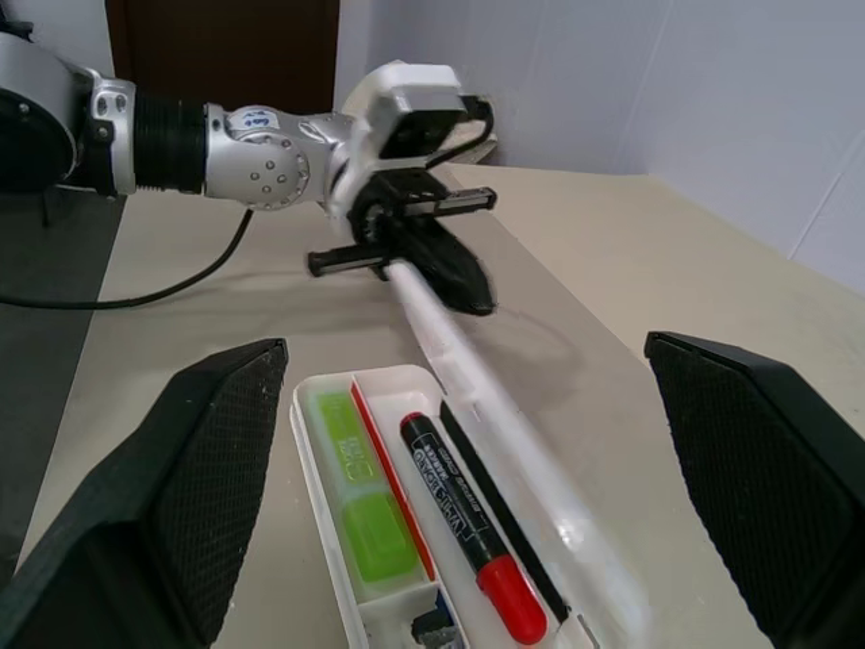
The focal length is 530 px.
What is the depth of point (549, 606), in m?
0.22
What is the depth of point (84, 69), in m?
0.29
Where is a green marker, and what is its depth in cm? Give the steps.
Pixel: (373, 523)
Edge pixels: (334, 496), (382, 476)
Size in the image = sqrt((382 - 334)^2 + (496 - 476)^2) = 52 px
True size ≈ 2.5 cm
Depth = focal length * true size / size in the image = 530 * 2.5 / 52 = 25.5 cm
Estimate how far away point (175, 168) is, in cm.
30.7
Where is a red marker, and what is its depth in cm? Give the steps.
Pixel: (503, 584)
Edge pixels: (456, 538), (488, 520)
Size in the image = sqrt((488 - 456)^2 + (538 - 520)^2) = 37 px
True size ≈ 1.7 cm
Depth = focal length * true size / size in the image = 530 * 1.7 / 37 = 24.4 cm
